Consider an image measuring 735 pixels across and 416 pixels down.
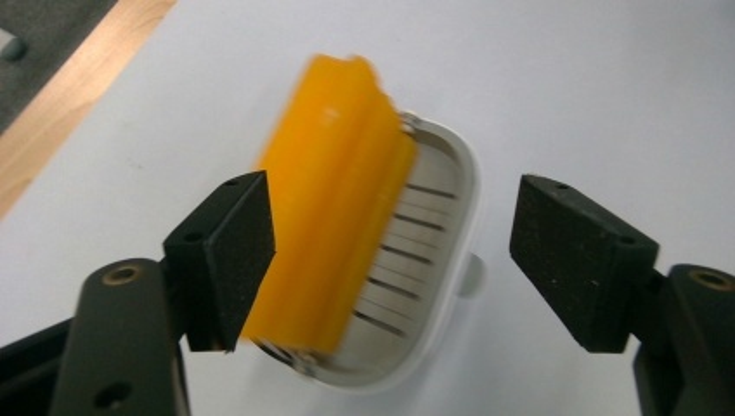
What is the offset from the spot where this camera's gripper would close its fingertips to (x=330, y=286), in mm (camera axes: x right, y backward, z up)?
(-21, -58, -39)

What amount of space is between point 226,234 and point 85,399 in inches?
1.44

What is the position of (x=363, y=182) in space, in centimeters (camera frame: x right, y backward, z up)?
(-0.2, -17.5, 1.2)

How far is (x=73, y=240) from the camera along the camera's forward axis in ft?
0.727

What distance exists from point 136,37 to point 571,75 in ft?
1.020

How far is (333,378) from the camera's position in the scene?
15.0 cm

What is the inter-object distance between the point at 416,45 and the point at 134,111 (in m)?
0.192

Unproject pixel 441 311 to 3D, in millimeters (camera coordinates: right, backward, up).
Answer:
(30, -152, -42)

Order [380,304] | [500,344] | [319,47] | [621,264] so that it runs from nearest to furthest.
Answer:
[621,264] < [380,304] < [500,344] < [319,47]

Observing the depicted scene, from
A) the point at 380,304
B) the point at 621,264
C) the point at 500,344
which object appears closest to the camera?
the point at 621,264

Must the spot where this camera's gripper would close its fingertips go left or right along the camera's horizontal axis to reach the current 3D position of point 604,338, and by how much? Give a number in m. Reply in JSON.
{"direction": "right", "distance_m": 0.045}

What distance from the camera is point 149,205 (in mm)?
227

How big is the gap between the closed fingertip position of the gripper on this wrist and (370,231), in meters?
0.069

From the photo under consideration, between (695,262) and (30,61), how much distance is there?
1494 mm

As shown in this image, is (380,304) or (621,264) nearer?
(621,264)

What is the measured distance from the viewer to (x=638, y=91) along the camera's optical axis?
9.40 inches

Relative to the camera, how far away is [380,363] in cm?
15.0

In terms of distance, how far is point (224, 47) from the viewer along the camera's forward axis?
259mm

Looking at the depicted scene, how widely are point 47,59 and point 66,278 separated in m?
1.207

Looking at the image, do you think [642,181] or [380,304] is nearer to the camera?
[380,304]

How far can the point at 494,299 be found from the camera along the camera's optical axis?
20.8cm

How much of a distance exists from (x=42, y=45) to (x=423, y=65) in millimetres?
1326

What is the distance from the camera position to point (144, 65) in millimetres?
257

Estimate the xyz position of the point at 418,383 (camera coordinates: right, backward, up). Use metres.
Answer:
(0.027, -0.198, -0.093)

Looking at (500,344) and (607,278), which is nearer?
(607,278)

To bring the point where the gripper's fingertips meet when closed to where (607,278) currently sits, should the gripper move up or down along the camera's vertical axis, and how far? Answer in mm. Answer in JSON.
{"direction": "down", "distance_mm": 19}

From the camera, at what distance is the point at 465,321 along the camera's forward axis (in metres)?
0.206
